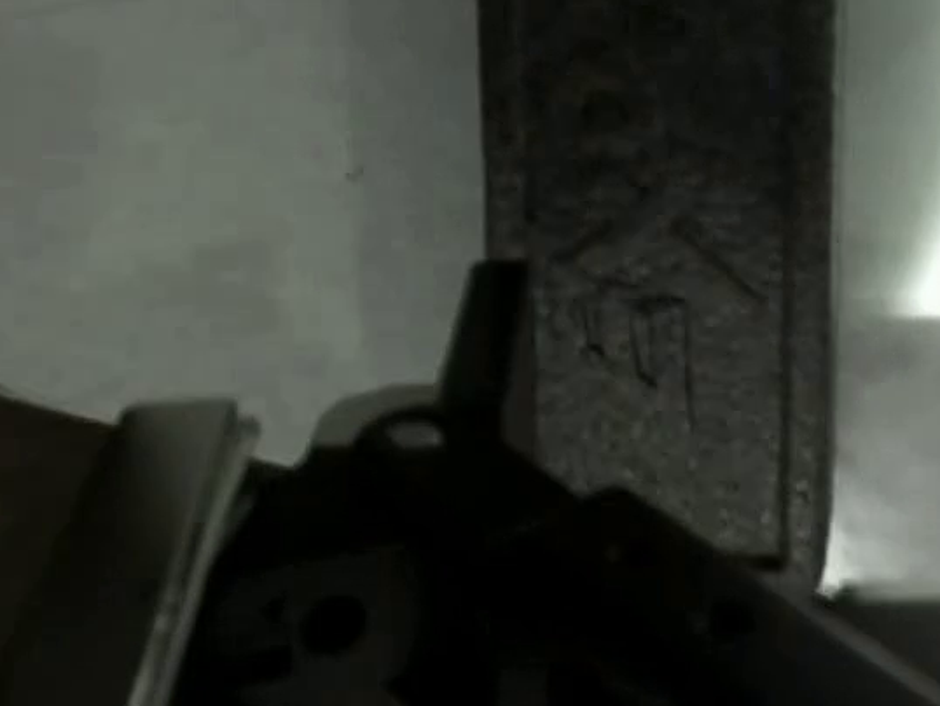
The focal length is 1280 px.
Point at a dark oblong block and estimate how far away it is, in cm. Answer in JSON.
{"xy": [657, 70], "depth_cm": 17.6}
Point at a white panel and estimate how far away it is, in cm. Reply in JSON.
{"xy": [186, 140], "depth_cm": 22.1}
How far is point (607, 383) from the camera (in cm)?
18.5
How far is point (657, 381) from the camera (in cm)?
18.3
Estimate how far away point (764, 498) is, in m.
0.184
